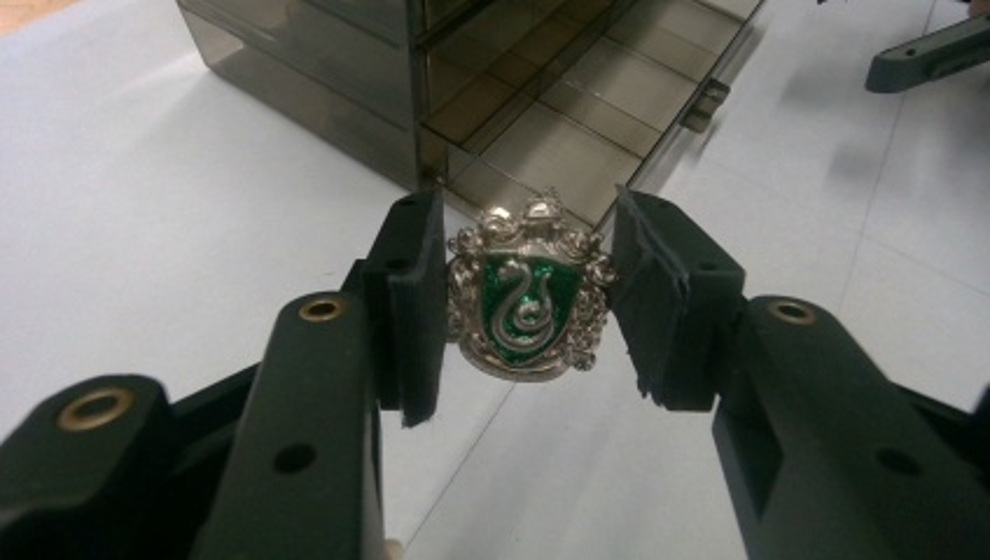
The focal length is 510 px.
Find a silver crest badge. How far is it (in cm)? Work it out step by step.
Pixel: (528, 290)
Endpoints: (449, 286), (608, 286)
Size in the image = 608 - 449 = 159 px
Actual size ≈ 3.0 cm
Depth = focal length · actual size / size in the image = 510 · 3.0 / 159 = 9.6 cm
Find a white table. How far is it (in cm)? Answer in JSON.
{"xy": [164, 199], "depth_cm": 20.5}
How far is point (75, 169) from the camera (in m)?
0.210
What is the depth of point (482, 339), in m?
0.097
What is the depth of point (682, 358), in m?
0.084
